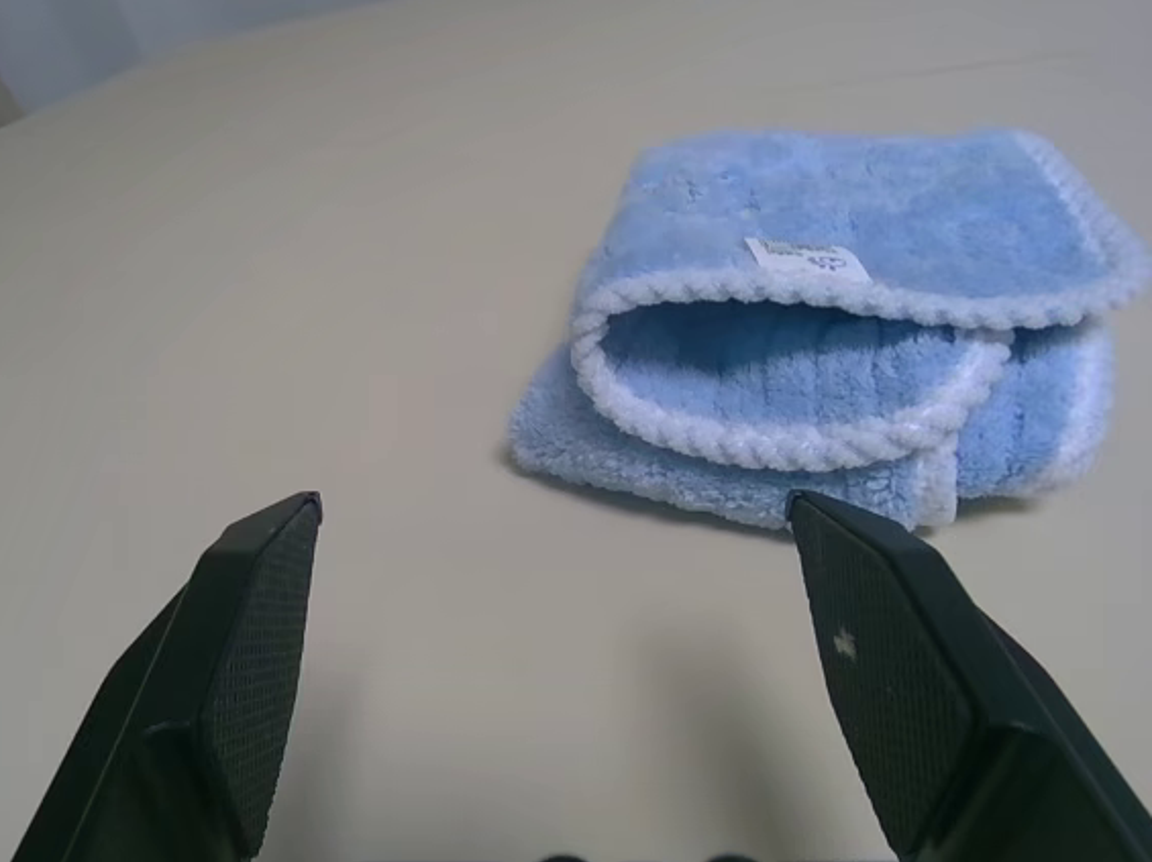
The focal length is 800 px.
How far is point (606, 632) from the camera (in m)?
0.192
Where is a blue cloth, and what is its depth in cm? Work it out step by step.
Location: (847, 322)
Endpoints: (569, 330), (1104, 330)
Apparent size = 1104 - 569 = 535 px
Actual size ≈ 11.8 cm
Depth = focal length · actual size / apparent size = 800 · 11.8 / 535 = 17.6 cm
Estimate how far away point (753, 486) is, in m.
0.193
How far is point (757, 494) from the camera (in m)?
0.193
